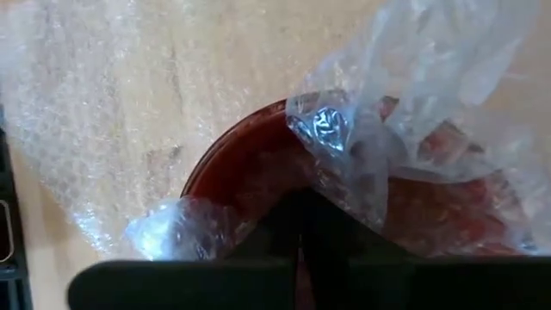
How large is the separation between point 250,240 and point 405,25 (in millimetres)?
159

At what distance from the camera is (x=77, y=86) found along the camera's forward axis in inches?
7.79

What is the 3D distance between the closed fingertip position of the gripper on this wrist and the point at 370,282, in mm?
63

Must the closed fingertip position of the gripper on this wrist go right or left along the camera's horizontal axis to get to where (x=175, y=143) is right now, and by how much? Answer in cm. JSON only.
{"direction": "left", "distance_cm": 7.8}

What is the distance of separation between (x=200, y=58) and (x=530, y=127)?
20.0cm

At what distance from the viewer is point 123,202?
0.195 m

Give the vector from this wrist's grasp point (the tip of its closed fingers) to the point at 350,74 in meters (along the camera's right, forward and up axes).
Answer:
(0.035, 0.058, 0.068)

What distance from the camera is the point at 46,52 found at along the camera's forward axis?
0.201 metres

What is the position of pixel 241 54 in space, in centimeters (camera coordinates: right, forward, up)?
(-2.1, 17.9, 6.5)

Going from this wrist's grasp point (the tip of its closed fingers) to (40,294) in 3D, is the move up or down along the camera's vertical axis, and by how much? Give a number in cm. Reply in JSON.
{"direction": "down", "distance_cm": 8.6}

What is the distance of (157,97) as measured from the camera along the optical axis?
0.620ft

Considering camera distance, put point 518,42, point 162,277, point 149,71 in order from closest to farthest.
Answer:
point 162,277
point 518,42
point 149,71

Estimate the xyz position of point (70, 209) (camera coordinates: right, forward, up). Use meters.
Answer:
(-0.149, 0.202, -0.039)

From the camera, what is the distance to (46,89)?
0.202 m

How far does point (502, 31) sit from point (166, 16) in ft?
0.668

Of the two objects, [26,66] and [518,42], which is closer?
[518,42]

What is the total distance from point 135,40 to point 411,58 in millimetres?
179

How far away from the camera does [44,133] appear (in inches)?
7.99

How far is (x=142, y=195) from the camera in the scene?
19.3 centimetres

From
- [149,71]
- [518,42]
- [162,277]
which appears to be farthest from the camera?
[149,71]

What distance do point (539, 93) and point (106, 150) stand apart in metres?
0.271

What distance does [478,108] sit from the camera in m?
0.158

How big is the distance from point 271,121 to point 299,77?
8.3 centimetres

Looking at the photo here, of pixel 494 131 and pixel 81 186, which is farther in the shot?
pixel 81 186

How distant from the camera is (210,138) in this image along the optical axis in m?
0.184

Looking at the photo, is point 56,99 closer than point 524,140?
No

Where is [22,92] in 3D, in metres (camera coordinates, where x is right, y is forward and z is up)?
(-0.186, 0.205, 0.047)
